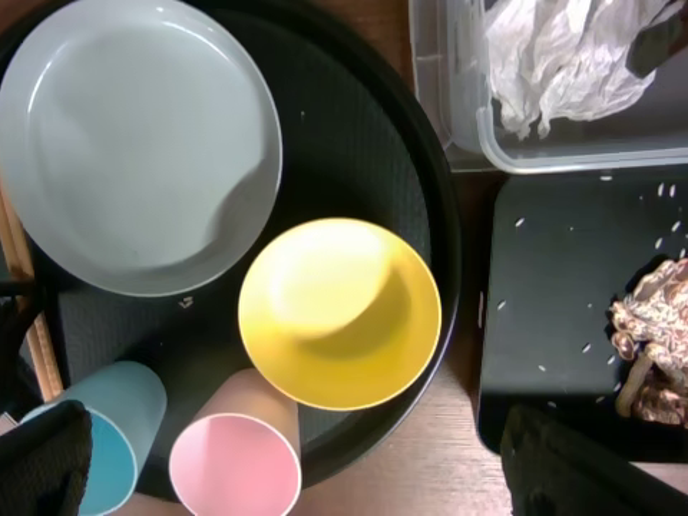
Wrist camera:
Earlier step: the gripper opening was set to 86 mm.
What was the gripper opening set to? 86 mm
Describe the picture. Seen from above, a round black tray holds a plate, a bowl and cups, with a clear plastic bin and a black tray of scraps to its right on a wooden surface.
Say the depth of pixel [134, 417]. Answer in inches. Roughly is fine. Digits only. 11
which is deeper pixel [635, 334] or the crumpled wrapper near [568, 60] pixel [635, 334]
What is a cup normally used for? A cup is normally used for drinking.
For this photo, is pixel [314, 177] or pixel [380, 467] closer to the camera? pixel [314, 177]
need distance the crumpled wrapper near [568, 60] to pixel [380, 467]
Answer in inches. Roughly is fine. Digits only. 12
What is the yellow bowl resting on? The round black tray
